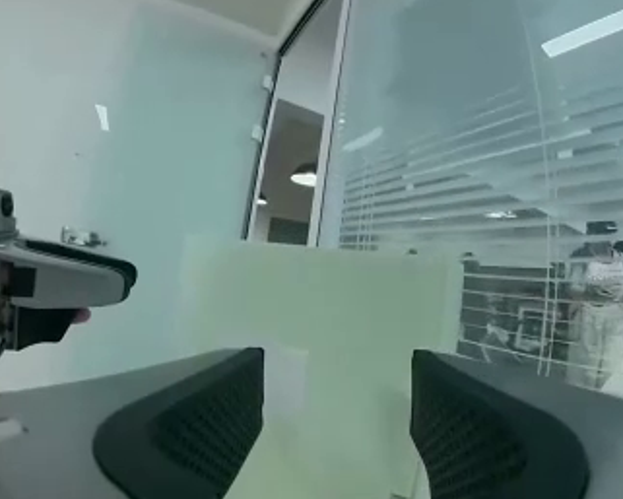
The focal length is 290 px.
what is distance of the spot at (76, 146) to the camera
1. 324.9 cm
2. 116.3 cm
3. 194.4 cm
2.

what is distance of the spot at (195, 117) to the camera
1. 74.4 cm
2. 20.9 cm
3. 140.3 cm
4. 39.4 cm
3.

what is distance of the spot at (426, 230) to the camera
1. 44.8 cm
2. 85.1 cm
1.

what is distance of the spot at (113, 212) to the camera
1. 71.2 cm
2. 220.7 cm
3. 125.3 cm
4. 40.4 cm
3.

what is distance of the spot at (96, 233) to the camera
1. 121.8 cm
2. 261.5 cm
1.

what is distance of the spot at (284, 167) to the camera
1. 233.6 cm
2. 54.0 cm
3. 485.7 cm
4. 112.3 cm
1.

